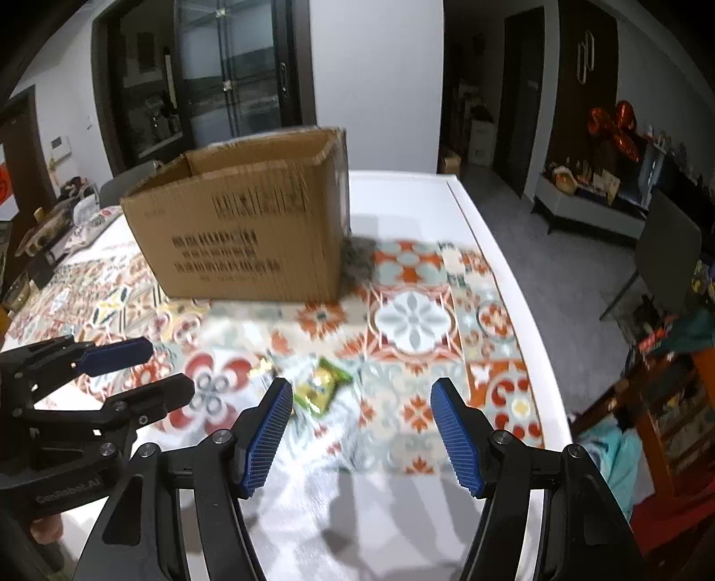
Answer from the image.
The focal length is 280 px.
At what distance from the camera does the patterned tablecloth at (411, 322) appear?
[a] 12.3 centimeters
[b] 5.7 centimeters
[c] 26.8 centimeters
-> c
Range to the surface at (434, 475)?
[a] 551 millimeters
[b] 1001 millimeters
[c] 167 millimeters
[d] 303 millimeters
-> c
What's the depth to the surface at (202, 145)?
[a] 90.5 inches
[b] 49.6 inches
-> b
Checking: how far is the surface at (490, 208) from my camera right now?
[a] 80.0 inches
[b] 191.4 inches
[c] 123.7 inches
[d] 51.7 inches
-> a
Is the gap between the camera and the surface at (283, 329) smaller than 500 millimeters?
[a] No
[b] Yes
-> b
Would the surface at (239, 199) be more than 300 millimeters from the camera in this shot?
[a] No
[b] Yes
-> a
